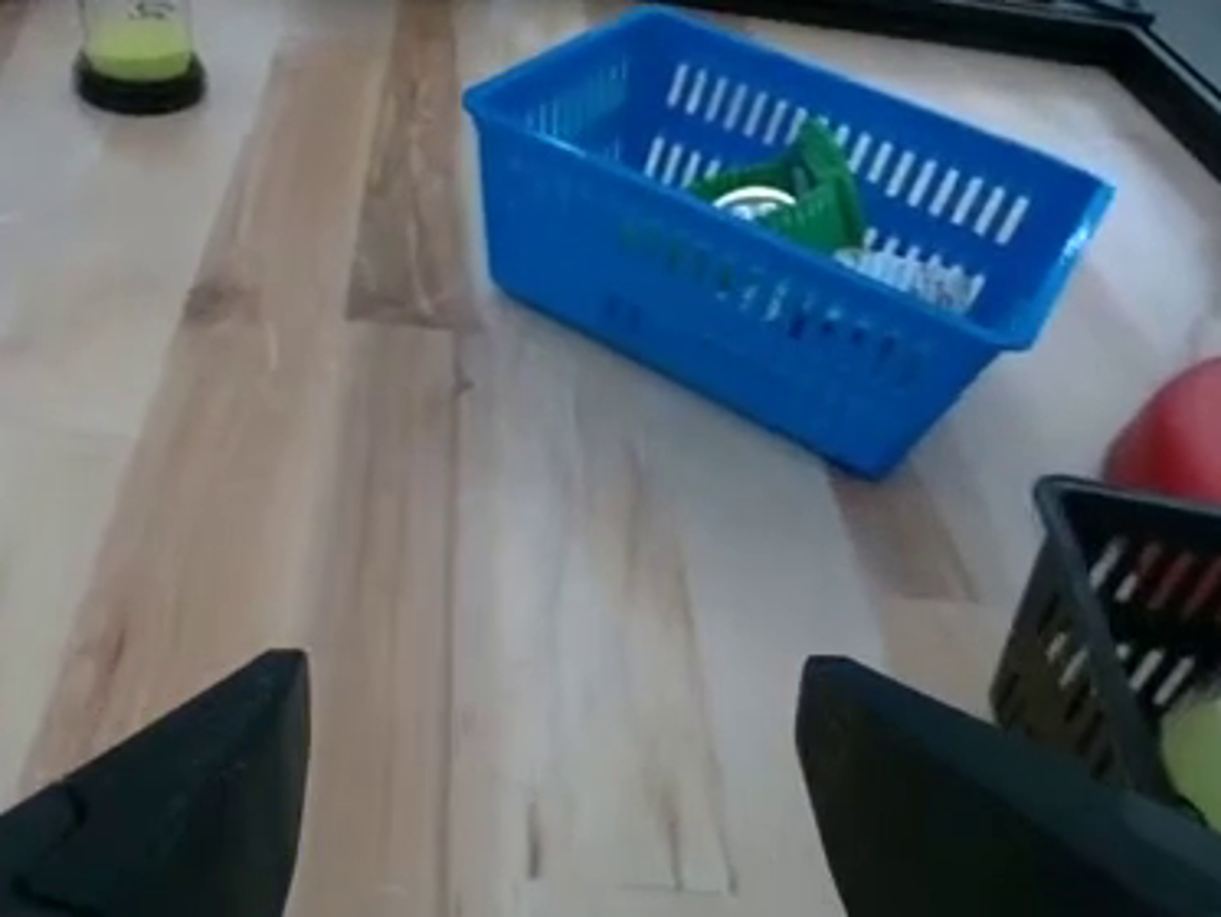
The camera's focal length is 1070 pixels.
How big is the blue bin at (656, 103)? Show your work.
Physical size ≈ 15.0 cm
Edges: (490, 82), (1020, 347)
Size in pixels = √((1020 − 490)² + (347 − 82)²) = 593 px
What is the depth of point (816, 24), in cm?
51.9
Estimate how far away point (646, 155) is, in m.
0.363
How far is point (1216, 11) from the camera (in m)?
3.463
